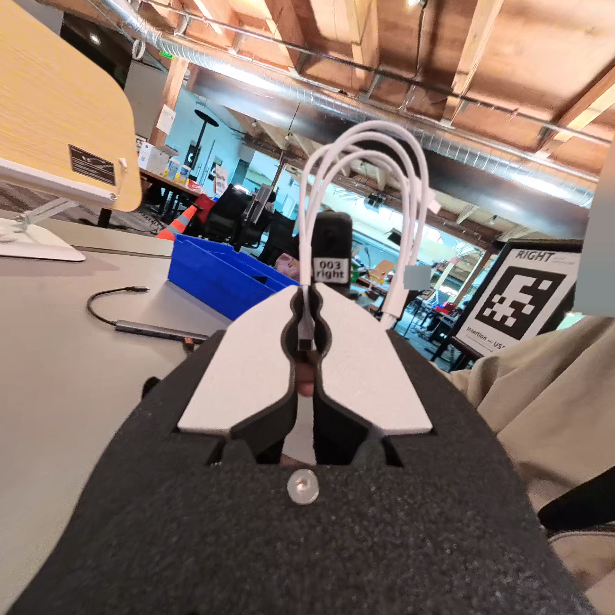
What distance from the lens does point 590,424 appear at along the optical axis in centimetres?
24.0

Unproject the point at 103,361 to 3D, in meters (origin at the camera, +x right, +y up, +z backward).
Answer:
(-0.221, -0.059, -0.280)

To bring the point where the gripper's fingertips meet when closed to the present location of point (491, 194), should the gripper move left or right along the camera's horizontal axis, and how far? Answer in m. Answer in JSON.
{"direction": "right", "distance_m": 2.587}

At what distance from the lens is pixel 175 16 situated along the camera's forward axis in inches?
171.00

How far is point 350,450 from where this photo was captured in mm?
71

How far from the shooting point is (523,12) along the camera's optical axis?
7.454 feet

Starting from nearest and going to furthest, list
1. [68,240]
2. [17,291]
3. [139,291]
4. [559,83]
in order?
[17,291]
[139,291]
[68,240]
[559,83]

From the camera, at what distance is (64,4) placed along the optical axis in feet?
15.156

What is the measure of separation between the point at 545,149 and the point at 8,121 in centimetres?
457.4

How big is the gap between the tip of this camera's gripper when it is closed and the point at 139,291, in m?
0.438

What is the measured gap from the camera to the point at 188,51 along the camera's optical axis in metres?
4.276

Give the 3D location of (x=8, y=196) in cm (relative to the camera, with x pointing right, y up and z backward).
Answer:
(-281.3, 104.5, -243.0)

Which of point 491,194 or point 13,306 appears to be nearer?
point 13,306

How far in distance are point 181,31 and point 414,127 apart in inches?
170.50

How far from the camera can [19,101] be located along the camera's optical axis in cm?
33.9

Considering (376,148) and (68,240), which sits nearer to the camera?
(68,240)

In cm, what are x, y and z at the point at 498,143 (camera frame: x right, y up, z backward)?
(232.3, 198.5, -313.2)

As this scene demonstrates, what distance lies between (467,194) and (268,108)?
3.592 m

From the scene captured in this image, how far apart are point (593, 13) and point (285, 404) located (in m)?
3.877

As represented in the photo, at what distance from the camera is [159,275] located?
1.888ft

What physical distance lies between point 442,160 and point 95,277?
177.01 inches

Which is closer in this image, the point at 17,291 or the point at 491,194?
the point at 17,291

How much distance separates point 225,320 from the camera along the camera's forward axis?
0.520m

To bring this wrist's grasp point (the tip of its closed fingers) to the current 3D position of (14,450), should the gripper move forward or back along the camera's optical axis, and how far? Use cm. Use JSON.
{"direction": "forward", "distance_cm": 3.2}

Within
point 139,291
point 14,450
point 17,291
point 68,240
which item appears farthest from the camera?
point 68,240

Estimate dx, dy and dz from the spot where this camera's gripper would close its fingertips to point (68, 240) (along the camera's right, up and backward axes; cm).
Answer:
(-47.9, 12.4, -37.5)

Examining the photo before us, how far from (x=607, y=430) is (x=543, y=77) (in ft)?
13.772
